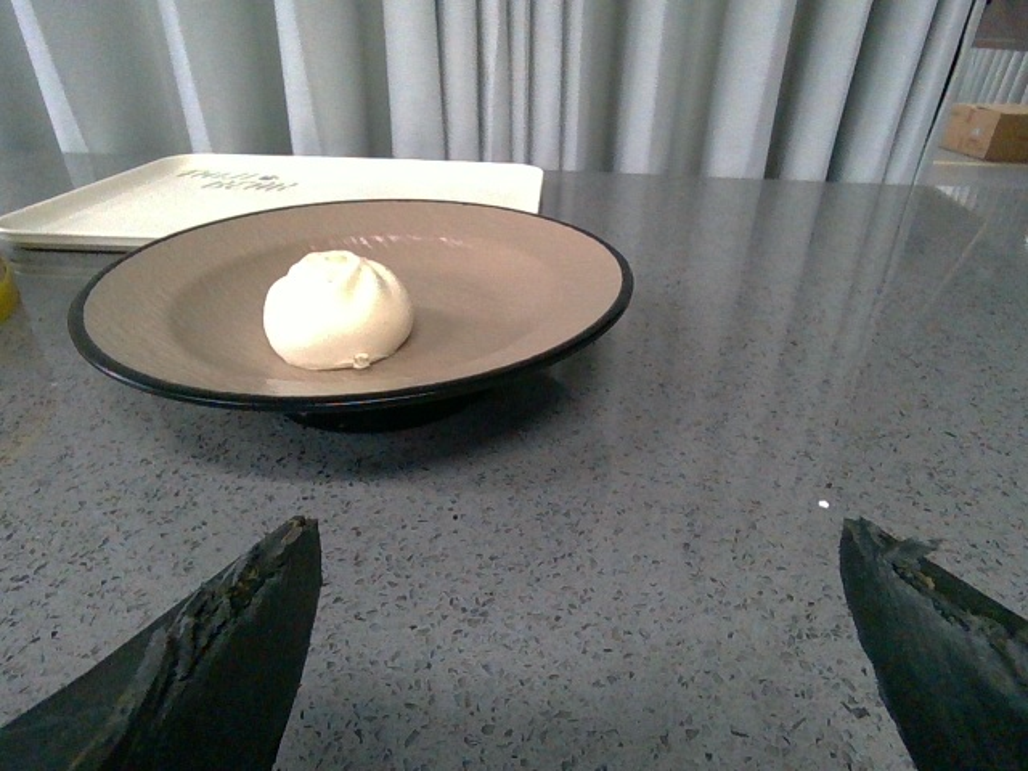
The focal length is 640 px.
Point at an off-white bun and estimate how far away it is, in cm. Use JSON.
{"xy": [338, 312], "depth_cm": 23.6}
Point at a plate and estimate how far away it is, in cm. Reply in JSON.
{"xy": [511, 289], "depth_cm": 31.2}
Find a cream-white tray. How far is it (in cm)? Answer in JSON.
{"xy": [172, 193], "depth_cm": 57.8}
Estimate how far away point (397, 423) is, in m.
0.262
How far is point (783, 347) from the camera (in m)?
0.329
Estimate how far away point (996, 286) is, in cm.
41.0
